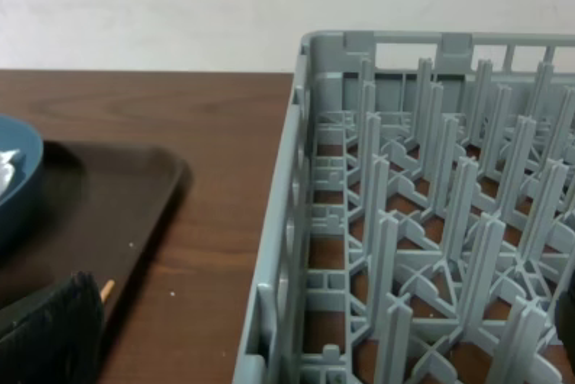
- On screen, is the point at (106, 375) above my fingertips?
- no
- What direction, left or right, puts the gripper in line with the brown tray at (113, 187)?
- left
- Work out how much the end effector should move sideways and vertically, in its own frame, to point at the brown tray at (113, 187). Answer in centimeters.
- left by 18.0 centimeters, then down by 13.1 centimeters
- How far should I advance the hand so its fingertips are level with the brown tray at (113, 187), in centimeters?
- approx. 27.3 centimeters
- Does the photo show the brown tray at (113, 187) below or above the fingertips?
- above
